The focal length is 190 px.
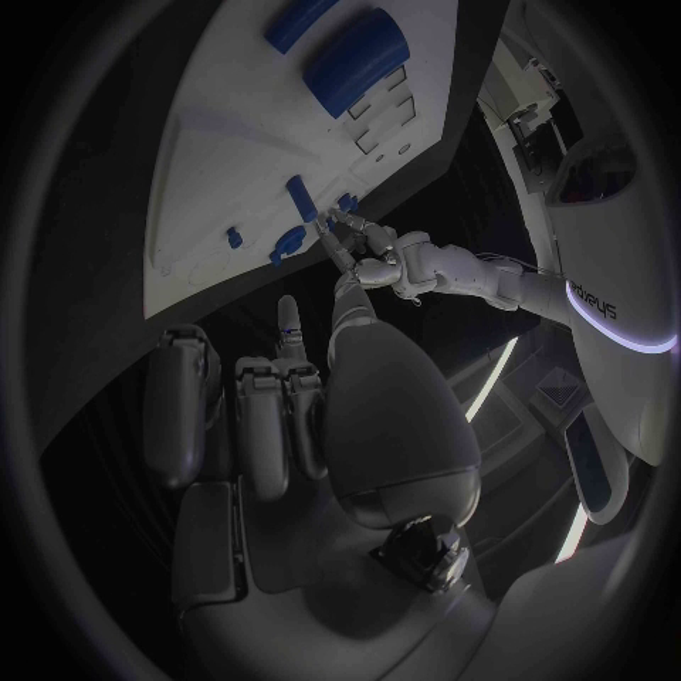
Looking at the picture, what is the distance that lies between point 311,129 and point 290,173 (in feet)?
0.126

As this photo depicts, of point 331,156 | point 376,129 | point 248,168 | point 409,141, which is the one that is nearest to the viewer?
point 248,168

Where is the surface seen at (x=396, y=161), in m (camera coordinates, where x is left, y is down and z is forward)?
(-0.109, -0.255, 0.273)

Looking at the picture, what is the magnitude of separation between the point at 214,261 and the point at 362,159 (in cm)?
22.8

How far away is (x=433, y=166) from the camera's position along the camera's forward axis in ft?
1.411

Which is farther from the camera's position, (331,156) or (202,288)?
(202,288)

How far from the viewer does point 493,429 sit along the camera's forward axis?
2122mm

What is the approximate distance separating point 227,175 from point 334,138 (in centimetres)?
11.6

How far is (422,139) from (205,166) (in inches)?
13.08

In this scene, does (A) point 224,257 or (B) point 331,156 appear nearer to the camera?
(B) point 331,156

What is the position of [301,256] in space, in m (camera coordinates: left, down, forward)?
(0.095, -0.188, 0.510)

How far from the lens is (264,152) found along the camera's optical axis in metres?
0.109

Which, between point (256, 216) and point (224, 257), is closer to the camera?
point (256, 216)

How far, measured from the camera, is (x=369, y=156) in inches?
8.49

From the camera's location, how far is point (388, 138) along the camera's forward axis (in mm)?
189

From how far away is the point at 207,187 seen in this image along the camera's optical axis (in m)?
0.099

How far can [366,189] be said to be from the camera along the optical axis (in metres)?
0.335

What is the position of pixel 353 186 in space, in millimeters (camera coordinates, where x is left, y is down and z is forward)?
(-32, -210, 286)

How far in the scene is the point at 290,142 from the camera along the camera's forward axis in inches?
5.12

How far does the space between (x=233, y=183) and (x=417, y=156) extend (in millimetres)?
395

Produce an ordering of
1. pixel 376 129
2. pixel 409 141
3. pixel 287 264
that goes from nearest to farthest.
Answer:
pixel 376 129 → pixel 409 141 → pixel 287 264

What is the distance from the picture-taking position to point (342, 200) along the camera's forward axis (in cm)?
29.3

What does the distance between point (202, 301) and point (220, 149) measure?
273 mm
